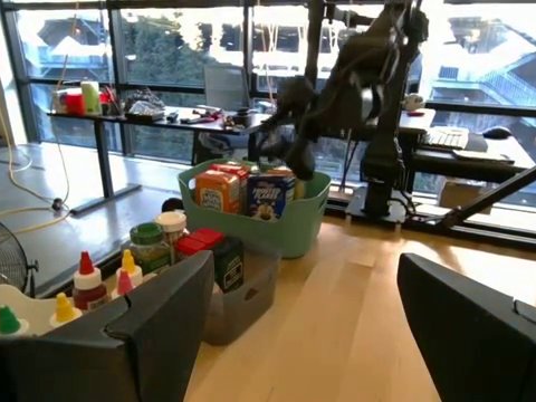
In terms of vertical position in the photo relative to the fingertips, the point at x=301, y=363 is further down.
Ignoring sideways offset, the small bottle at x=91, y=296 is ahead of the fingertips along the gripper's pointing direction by 0.238 m.
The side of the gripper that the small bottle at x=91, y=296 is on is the left.
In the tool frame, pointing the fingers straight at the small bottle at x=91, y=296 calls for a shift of 0.208 m left and 0.173 m down.
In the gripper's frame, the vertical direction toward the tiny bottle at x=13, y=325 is down.
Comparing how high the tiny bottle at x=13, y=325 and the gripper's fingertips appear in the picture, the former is lower.
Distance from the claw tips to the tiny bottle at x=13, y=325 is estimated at 0.317 m.
